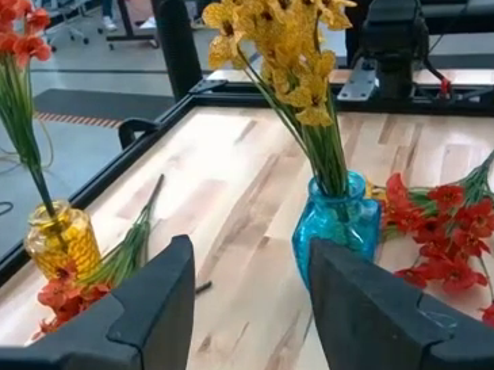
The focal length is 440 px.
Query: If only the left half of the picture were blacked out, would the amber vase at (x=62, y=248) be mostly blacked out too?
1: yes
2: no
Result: 1
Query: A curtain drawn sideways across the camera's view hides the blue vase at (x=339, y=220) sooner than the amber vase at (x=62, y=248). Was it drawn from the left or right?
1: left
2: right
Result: 2
